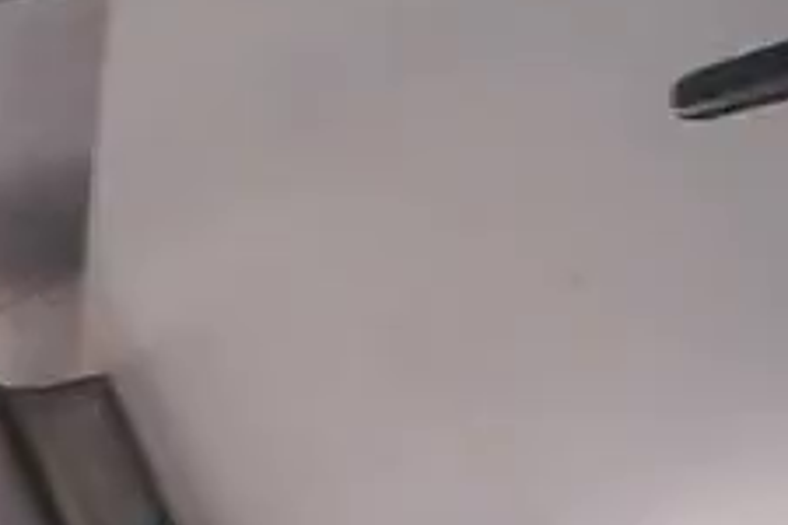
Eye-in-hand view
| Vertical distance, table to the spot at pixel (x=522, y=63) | 0.0 centimetres |
